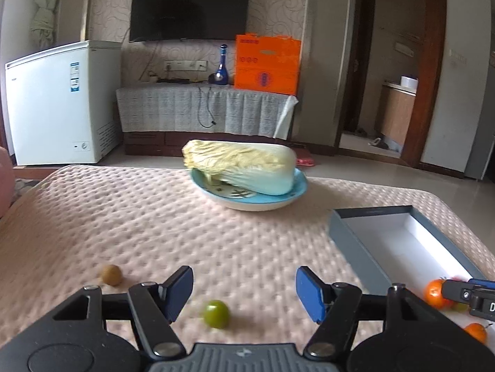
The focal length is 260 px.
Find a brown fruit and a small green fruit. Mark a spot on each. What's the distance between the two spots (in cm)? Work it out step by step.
Brown fruit: at (111, 275), depth ≈ 24.7 cm
Small green fruit: at (216, 314), depth ≈ 21.6 cm
Gap across the image ≈ 11.9 cm
Depth gap = 24.7 - 21.6 = 3.1 cm
Distance = sqrt(gap across the image^2 + depth gap^2) = sqrt(11.9^2 + 3.1^2) = 12.3 cm
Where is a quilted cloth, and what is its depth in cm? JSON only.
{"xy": [141, 229], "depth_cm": 34.1}
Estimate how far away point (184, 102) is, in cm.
158.4
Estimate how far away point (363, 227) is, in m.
0.370
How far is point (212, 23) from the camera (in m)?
1.581
